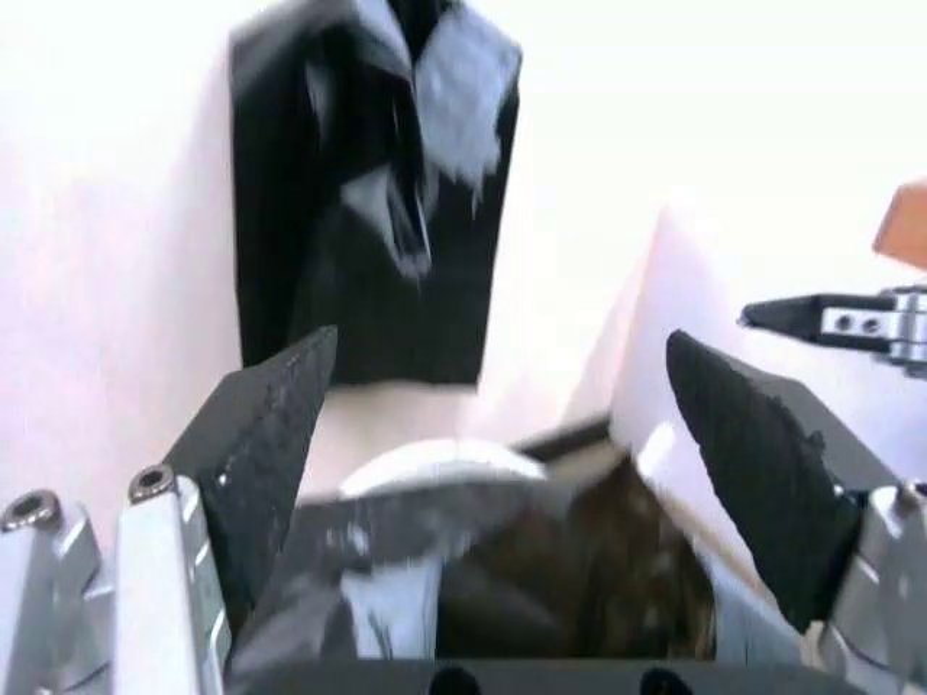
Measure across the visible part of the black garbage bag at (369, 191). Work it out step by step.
True span ~ 27.8 cm
Edges: (235, 191), (503, 191)
Span in the image = 503 - 235 = 268 px
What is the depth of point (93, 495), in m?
0.480
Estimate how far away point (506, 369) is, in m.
0.765
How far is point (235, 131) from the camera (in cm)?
40.4
